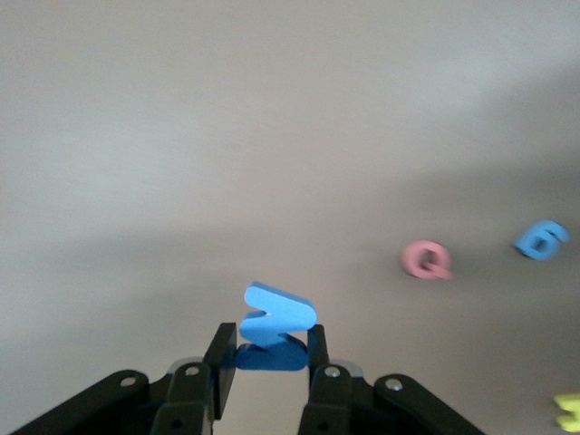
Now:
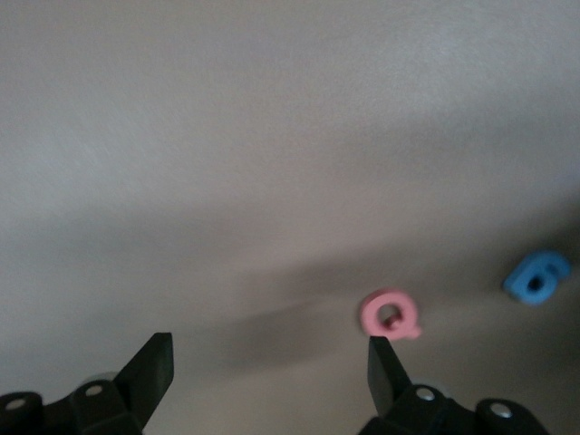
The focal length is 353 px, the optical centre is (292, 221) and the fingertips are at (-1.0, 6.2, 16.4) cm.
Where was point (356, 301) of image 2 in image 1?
[401, 247]
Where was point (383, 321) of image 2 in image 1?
[422, 264]
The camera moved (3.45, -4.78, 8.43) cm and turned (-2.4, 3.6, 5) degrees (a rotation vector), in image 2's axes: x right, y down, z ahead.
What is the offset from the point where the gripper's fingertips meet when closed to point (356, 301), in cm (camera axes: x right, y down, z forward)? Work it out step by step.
Same point in image 1: (401, 247)
Lens distortion: small
With the camera's turn undone = (401, 247) rotated by (2.4, -3.6, -5) degrees = (378, 223)
Shift in y = 223 − 301 = -78 px
Pixels from centre = 223 − 221 = 2 px
Depth = (focal length × move down − pixels from centre × move ahead) ÷ shift = (353 × (-4.78) − 2 × 8.43) ÷ (-78) = (-1687.34 − 16.86) ÷ (-78) = -1704.2 ÷ (-78) = 21.8 cm
Right of the camera = (x − centre x) × depth ÷ focal length = (356 − 292) × 21.8 ÷ 353 = 4.0 cm
Down from the camera = (y − centre y) × depth ÷ focal length = (301 − 221) × 21.8 ÷ 353 = 4.9 cm
Offset = (right, down, depth) − fingertips = (4.0, 4.9, 21.8) − (-1.0, 6.2, 16.4) = (5.0, -1.3, 5.4) cm
Would closing now pinch that exact spot? no
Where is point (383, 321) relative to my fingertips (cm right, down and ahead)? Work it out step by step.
Same point in image 1: (422, 264)
Lens distortion: small
With the camera's turn undone = (422, 264) rotated by (2.4, -3.6, -5) degrees = (399, 238)
Shift in y = 238 − 321 = -83 px
Pixels from centre = 238 − 221 = 17 px
Depth = (focal length × move down − pixels from centre × move ahead) ÷ shift = (353 × (-4.78) − 17 × 8.43) ÷ (-83) = (-1687.34 − 143.31) ÷ (-83) = -1830.65 ÷ (-83) = 22.1 cm
Right of the camera = (x − centre x) × depth ÷ focal length = (383 − 292) × 22.1 ÷ 353 = 5.7 cm
Down from the camera = (y − centre y) × depth ÷ focal length = (321 − 221) × 22.1 ÷ 353 = 6.3 cm
Offset = (right, down, depth) − fingertips = (5.7, 6.3, 22.1) − (-1.0, 6.2, 16.4) = (6.7, 0.1, 5.7) cm
Would closing now pinch that exact spot? no
